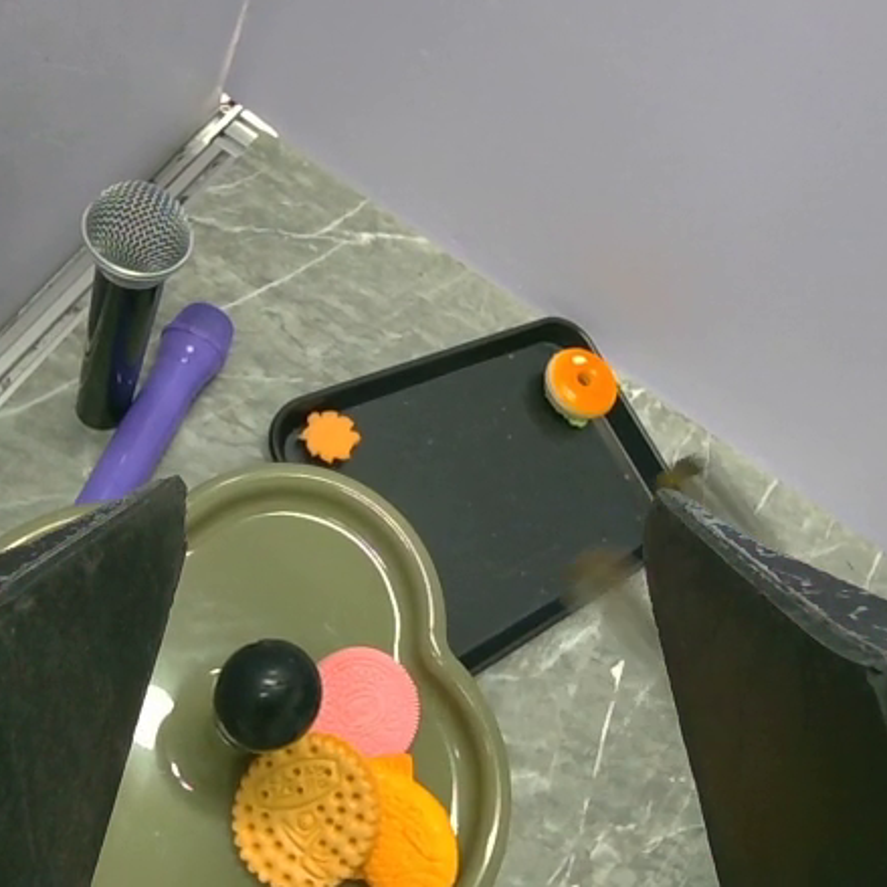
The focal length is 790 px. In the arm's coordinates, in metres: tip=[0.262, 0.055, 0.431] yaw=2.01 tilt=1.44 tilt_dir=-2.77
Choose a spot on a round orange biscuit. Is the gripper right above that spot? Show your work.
Round orange biscuit: at (306, 815)
Spot straight below the gripper: (218, 674)
Offset right in the picture ≈ 0.030 m
Offset up in the picture ≈ -0.045 m
Picture right, in the arm's axes = (cos(yaw), sin(yaw)) = (cos(2.01), sin(2.01)) = (-0.425, 0.905)
Picture up, in the arm's axes = (-sin(yaw), cos(yaw)) = (-0.905, -0.425)
Move = offset right · picture right + offset up · picture up = 0.030 · (-0.425, 0.905) + (-0.045) · (-0.905, -0.425) = (0.028, 0.046) m
New position = tip + move = (0.262, 0.055) + (0.028, 0.046) = (0.290, 0.101) m
Distance to move = √(0.028² + 0.046²) = 0.054 m
Lined up (within 0.02 m)? 0.054 ≥ 0.02, so no
